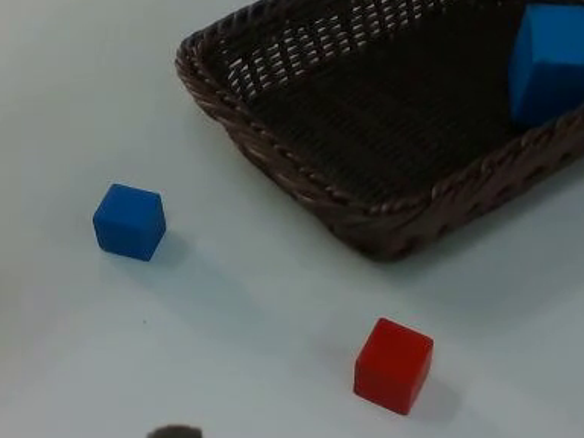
Estimate the real-world distance between the point at (15, 73) and the point at (540, 242). Give it in mm. Answer: 354
Is the camera more than 1000 millimeters away from the point at (349, 63)? Answer: no
camera to the point at (540, 242) longer than camera to the point at (15, 73)? Answer: no
Using depth, how far is the point at (434, 254) from the point at (349, 63)? Give it in mm. Answer: 155
How far back is the point at (399, 96) relative to the point at (403, 244), as seen by the camera? Give it in mm. Answer: 107
